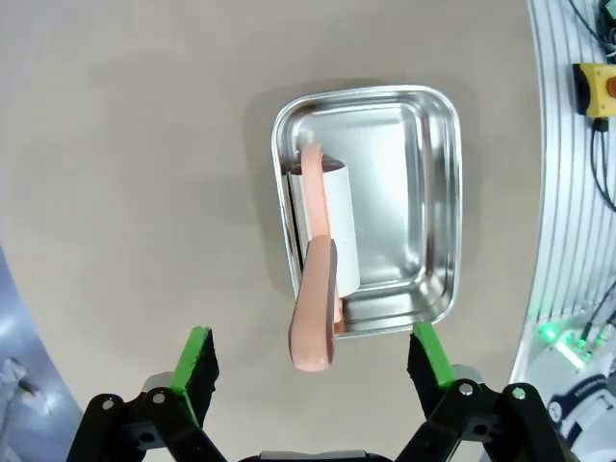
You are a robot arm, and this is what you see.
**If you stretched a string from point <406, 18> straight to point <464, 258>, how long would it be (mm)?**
~222 mm

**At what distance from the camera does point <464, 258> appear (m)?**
~0.311 m

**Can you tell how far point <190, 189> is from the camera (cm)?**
~28.6 cm

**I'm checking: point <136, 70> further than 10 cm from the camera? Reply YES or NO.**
YES

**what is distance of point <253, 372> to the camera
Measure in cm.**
~35.5 cm

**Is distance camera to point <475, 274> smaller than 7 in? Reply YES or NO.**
NO

